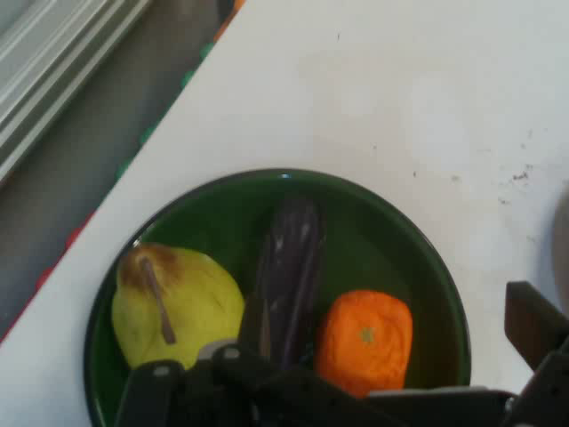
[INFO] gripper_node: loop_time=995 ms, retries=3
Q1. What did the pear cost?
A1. Can't tell from the photo.

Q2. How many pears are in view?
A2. There is one pear.

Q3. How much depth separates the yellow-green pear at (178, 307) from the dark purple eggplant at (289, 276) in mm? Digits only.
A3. 64

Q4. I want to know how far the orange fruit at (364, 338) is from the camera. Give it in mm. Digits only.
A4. 308

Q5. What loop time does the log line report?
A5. The log line reports a loop time of 995 ms.

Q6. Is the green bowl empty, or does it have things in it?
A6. It has things in it.

